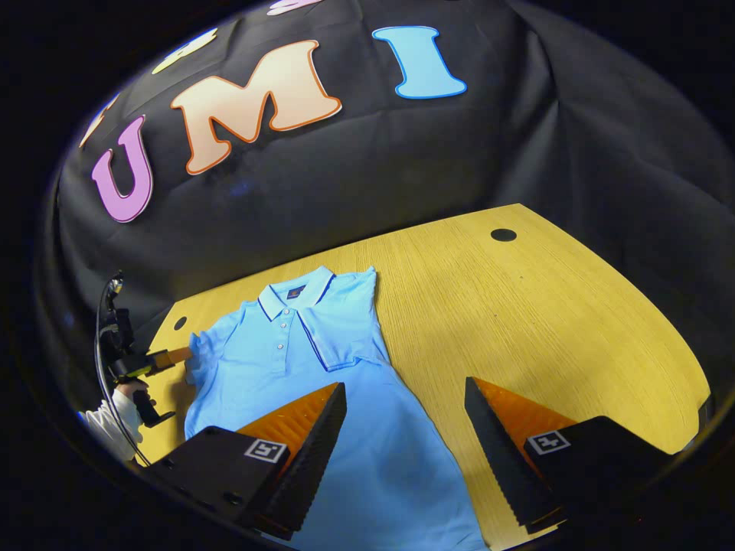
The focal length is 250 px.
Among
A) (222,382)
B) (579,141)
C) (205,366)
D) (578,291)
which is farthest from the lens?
(579,141)

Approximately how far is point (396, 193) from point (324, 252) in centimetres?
22.8

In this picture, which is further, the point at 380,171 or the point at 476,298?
the point at 380,171

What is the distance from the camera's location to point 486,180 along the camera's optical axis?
527 millimetres

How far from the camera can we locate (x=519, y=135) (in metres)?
0.45

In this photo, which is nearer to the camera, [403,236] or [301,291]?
[301,291]

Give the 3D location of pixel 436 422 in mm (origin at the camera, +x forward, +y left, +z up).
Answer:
(199, -64, -169)

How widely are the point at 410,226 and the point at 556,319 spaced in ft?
1.34

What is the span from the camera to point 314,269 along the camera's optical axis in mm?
531

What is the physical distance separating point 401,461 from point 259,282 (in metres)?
0.51

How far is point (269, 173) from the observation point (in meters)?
0.45

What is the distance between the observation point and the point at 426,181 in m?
0.51

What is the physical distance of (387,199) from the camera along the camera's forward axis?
527 mm

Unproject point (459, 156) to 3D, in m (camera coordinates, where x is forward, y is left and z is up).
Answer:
(0.481, -0.204, 0.319)

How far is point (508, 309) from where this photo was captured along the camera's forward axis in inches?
11.34

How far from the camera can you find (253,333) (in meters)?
0.41

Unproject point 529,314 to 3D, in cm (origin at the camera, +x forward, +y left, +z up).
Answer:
(26.9, -21.2, -5.8)

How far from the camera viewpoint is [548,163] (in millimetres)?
481

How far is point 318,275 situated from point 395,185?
27.6 centimetres

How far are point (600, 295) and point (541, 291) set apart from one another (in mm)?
104

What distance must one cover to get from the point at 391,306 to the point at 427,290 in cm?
6.4

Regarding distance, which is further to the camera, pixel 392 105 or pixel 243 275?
pixel 243 275

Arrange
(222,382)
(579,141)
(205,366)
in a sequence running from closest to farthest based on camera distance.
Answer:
(222,382)
(205,366)
(579,141)
